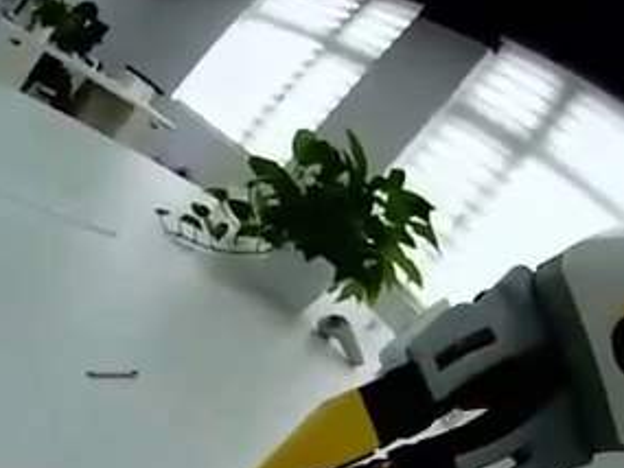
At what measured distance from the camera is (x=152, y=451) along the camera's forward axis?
27.5 cm

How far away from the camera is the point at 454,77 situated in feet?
9.39

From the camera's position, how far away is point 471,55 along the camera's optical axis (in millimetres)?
2856

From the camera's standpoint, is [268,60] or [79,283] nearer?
[79,283]

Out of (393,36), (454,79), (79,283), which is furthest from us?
(393,36)

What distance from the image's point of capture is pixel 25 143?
618mm

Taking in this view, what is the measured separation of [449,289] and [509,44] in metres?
1.76

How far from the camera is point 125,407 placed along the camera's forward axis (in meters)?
0.29

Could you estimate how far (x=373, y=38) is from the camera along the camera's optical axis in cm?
339.8

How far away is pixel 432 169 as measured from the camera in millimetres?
2769

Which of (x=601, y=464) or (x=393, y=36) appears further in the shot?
(x=393, y=36)

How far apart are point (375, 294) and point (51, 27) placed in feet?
9.97

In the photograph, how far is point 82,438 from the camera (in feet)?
0.77

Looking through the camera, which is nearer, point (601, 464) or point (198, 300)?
point (198, 300)

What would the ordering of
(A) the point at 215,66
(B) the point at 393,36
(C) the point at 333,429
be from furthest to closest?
(A) the point at 215,66 → (B) the point at 393,36 → (C) the point at 333,429

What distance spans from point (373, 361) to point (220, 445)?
0.81 metres

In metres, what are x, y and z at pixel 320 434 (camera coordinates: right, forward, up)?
(0.004, 0.131, -0.060)

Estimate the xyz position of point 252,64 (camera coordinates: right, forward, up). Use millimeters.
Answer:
(-467, 3888, 1506)

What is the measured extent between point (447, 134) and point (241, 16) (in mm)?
2524

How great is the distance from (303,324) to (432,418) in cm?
77.8

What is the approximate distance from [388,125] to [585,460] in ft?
9.65

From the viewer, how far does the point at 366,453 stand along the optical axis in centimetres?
13.1

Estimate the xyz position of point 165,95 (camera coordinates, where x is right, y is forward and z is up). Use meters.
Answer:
(-1.368, 4.248, 1.398)
